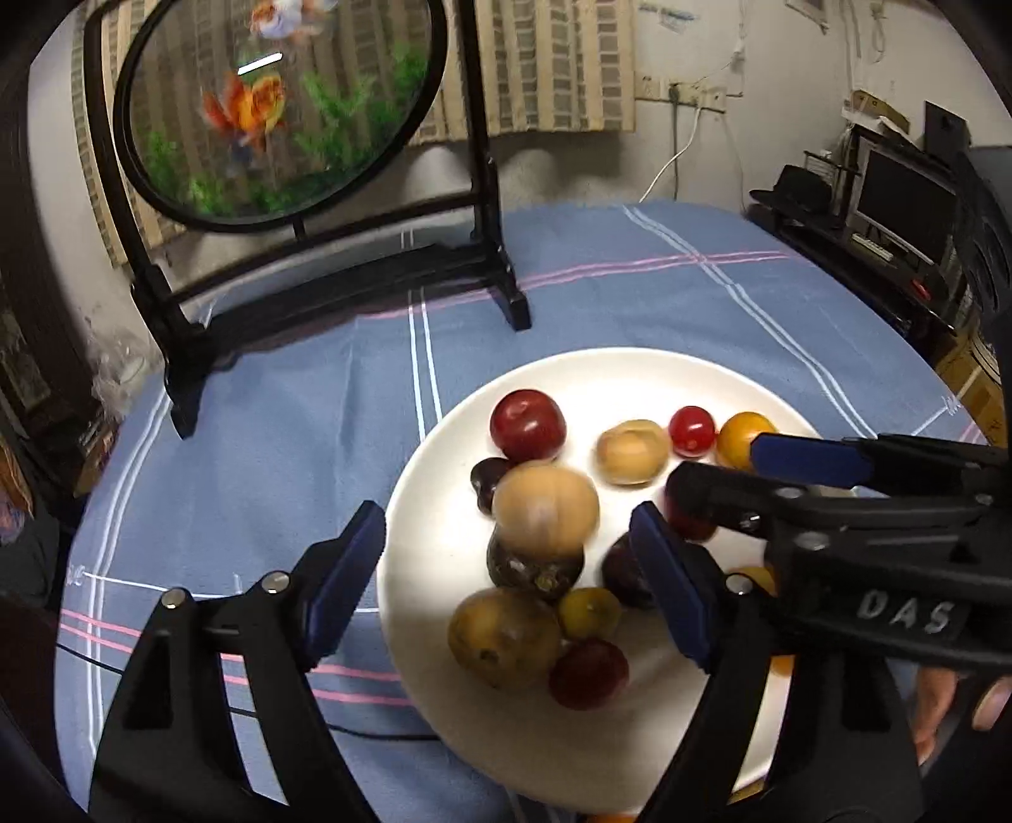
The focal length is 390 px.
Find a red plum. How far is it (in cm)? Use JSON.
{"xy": [527, 425], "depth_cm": 19.7}
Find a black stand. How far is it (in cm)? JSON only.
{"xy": [512, 304], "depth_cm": 32.7}
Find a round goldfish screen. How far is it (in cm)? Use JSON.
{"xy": [279, 108], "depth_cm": 20.2}
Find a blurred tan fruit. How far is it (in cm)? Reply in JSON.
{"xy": [544, 510], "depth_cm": 14.4}
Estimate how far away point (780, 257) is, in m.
0.379
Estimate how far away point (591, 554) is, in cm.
18.0
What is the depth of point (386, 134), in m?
0.251
